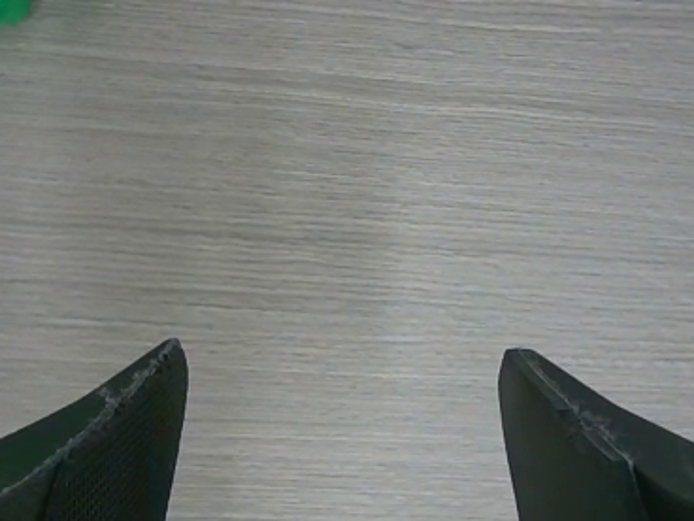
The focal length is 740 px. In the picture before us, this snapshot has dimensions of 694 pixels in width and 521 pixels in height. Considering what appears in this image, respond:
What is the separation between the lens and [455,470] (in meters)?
0.330

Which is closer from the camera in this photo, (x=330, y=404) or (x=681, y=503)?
(x=681, y=503)

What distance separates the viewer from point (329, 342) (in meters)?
0.323

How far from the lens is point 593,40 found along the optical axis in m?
0.320

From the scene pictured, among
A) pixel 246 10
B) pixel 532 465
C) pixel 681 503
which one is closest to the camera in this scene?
pixel 681 503

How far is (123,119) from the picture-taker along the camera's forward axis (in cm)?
31.2

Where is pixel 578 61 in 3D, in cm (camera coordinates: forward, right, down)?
(32.0, 10.0, -8.6)

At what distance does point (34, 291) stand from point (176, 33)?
4.86 inches

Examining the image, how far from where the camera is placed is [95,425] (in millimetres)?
100

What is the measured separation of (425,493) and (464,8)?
213mm

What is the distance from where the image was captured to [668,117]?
1.062 ft

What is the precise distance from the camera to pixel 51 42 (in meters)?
0.308

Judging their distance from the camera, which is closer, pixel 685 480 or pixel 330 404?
pixel 685 480

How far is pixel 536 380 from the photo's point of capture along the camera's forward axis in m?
0.122

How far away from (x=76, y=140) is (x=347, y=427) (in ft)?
0.551

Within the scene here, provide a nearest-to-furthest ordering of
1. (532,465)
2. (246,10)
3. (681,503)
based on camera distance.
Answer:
(681,503) < (532,465) < (246,10)

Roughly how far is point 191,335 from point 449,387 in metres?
0.115

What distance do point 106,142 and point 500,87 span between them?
0.169m

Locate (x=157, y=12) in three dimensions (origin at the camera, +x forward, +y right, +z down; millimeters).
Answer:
(309, -78, -103)

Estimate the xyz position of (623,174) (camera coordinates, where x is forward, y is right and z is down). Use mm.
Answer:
(324, 122, -38)

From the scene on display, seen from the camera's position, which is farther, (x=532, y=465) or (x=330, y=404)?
(x=330, y=404)

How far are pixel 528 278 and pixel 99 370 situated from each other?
0.191 metres

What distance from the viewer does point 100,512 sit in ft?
0.320
